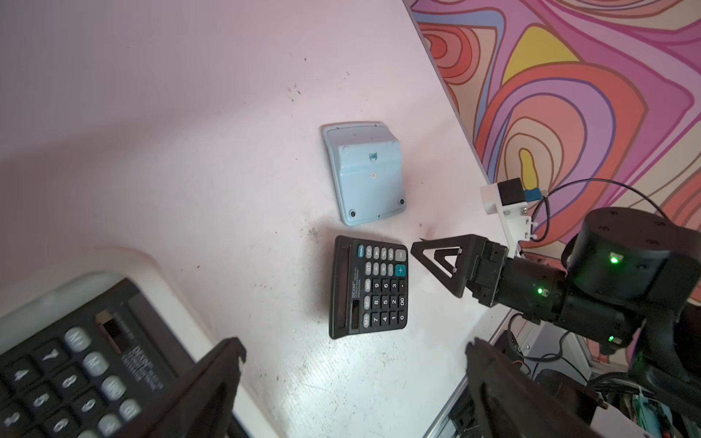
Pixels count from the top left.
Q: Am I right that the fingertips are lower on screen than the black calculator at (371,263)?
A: Yes
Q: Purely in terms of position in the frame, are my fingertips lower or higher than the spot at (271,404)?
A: Higher
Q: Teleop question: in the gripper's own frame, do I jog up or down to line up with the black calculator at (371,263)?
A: Down
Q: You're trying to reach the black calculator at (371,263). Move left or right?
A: Right
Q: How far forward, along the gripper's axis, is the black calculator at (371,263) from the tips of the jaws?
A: 22.0 cm
